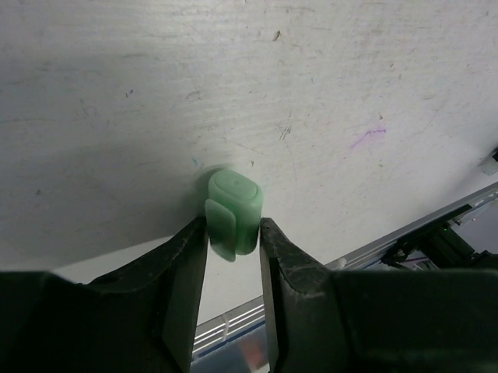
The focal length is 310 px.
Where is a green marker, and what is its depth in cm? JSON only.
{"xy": [234, 202], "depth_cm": 12.1}
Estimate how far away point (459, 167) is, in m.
0.322
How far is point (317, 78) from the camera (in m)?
0.119
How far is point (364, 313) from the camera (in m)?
0.031
